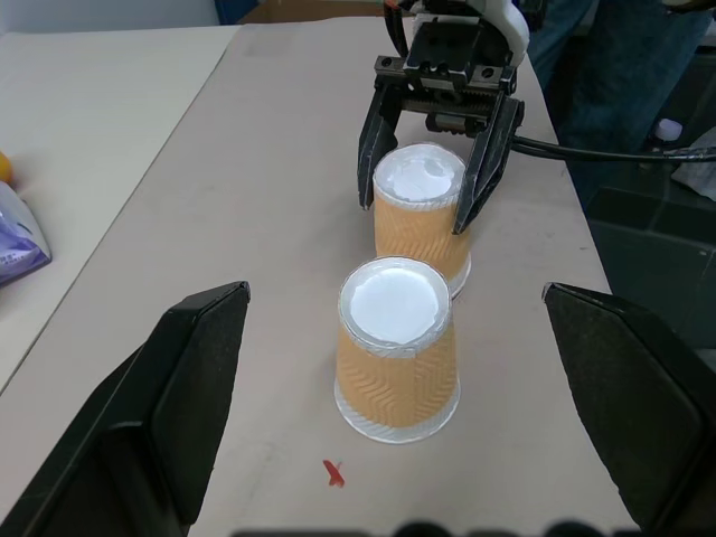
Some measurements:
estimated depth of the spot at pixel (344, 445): 235 mm
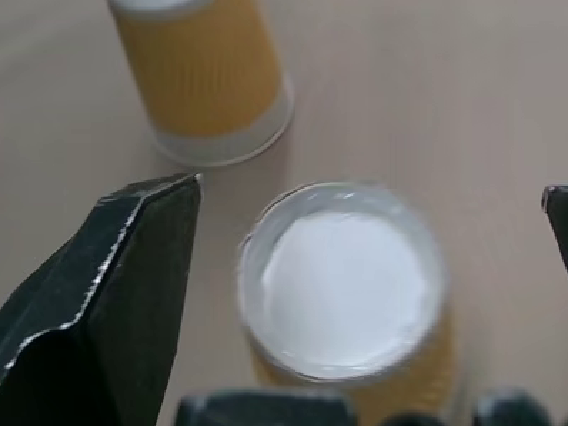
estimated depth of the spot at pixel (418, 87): 282 mm
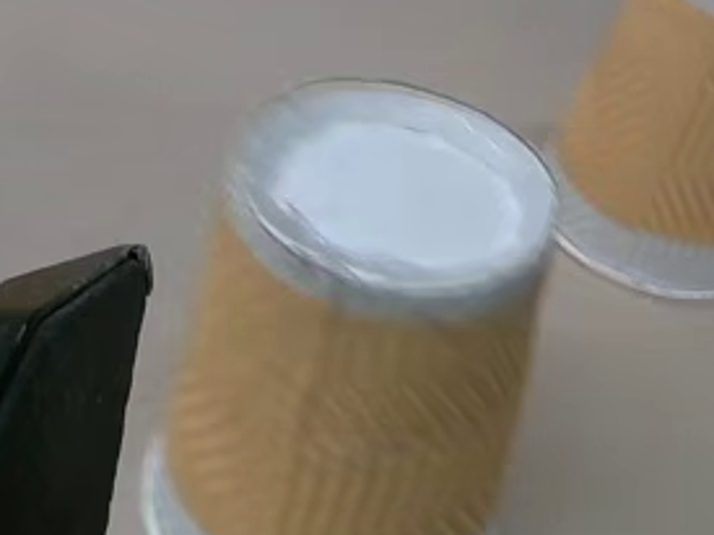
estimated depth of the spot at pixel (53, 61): 302 mm
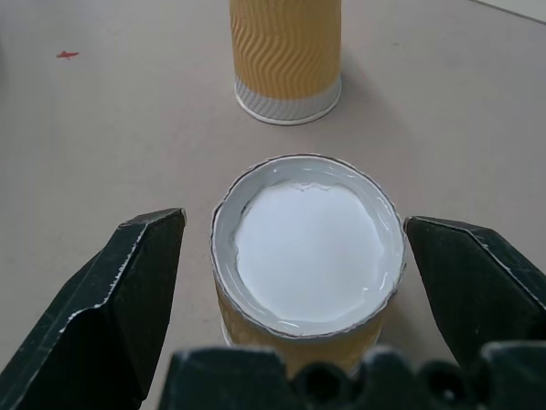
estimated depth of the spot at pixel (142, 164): 217 mm
